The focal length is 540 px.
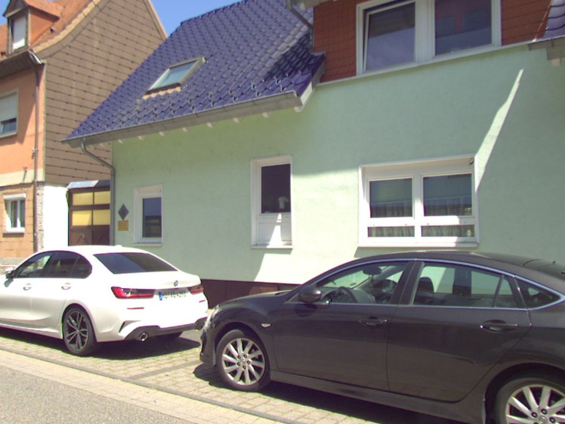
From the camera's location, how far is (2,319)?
7.90 metres

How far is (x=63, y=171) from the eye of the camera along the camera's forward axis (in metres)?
16.0

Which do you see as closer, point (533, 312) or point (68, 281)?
point (533, 312)

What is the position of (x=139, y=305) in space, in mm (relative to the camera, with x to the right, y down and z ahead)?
(-1800, 1142, 6623)

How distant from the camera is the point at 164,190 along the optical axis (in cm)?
1264

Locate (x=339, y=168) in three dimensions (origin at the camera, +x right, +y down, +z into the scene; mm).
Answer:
(1028, -779, 10217)

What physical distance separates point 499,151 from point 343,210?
8.97 feet

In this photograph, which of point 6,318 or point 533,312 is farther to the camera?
point 6,318

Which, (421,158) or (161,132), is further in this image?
(161,132)

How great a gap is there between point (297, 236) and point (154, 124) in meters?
3.97

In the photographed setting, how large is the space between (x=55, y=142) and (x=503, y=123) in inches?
491

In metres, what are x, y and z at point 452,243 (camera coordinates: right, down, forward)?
(2.75, 0.50, 9.19)

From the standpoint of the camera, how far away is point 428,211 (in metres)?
9.72

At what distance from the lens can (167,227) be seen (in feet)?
41.1

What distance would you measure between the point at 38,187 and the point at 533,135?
1309 cm

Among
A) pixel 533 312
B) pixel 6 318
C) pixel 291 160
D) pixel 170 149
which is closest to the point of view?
pixel 533 312

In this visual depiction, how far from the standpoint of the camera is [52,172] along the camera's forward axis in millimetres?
15706

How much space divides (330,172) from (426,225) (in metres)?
2.00

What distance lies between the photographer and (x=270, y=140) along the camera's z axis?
1108 centimetres

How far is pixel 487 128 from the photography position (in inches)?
349

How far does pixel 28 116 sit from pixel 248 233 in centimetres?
922

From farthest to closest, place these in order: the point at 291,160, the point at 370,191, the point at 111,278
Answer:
the point at 291,160, the point at 370,191, the point at 111,278

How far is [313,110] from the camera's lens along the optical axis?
10602mm
